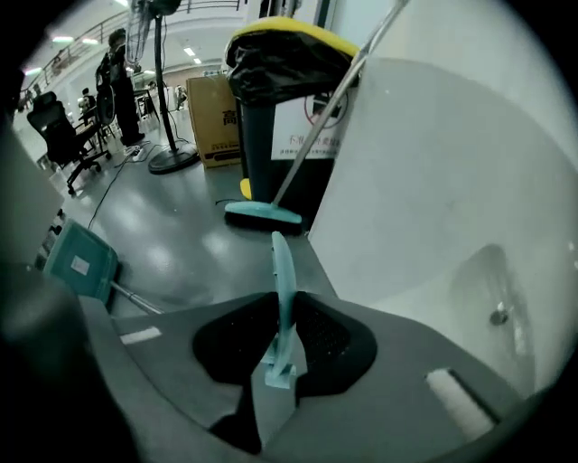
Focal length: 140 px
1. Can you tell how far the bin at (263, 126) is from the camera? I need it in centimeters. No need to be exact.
25 cm.
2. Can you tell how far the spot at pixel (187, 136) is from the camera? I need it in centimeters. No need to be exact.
111 cm.
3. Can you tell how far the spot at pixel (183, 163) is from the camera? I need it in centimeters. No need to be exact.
67 cm.
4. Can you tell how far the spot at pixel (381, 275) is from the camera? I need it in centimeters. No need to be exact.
22 cm.
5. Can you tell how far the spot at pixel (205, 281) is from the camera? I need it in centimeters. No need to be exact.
35 cm.
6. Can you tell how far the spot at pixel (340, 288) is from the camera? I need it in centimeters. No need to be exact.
35 cm.
